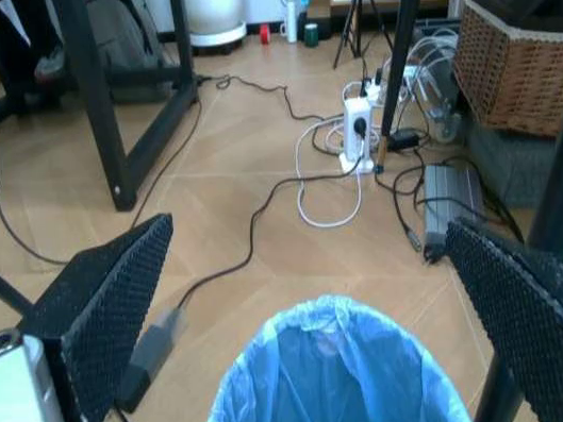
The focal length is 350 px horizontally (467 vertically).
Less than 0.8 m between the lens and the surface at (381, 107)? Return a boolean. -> False
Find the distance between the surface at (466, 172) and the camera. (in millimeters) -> Depth: 937 mm.
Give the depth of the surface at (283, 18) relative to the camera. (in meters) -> Depth: 2.411 m.
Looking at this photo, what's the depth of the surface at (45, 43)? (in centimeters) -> The camera is 159.9 cm from the surface at (45, 43).
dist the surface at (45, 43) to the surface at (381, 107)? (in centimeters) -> The distance is about 153.5 cm.
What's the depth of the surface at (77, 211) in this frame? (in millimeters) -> 1062 mm, roughly.
